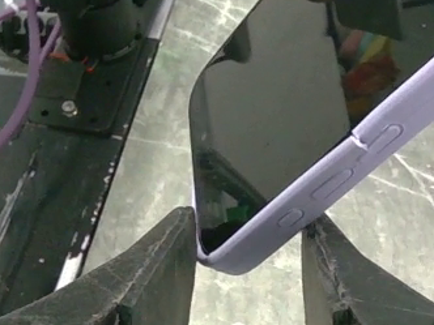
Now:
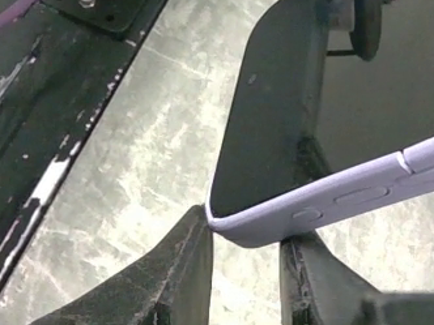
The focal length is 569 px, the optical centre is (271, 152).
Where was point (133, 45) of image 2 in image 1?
[120, 138]
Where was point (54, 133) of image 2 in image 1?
[64, 234]
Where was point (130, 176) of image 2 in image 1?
hidden
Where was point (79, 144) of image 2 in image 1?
[87, 238]
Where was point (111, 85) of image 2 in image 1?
[107, 178]
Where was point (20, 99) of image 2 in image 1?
[27, 211]
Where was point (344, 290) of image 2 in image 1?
on the gripper
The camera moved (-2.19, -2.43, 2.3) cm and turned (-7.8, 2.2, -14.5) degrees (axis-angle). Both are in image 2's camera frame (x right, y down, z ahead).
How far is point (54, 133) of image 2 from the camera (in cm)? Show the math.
Same point in image 1: (64, 234)
Lens distortion: small
With the camera's turn undone = (64, 234) rotated by (7.8, -2.2, 14.5) degrees = (36, 100)
Shift in y = 100 - 133 = -33 px
Pixels from centre = 100 - 152 = -52 px
Depth = (focal length · move down - pixels from centre · move ahead) / shift = (569 · (-2.43) - (-52) · 2.3) / (-33) = (-1382.67 - (-119.6)) / (-33) = -1263.07 / (-33) = 38.3 cm
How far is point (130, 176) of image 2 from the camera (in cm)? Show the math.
Same point in image 1: hidden, so can't triangulate
Depth by eye ≈ 37.9 cm
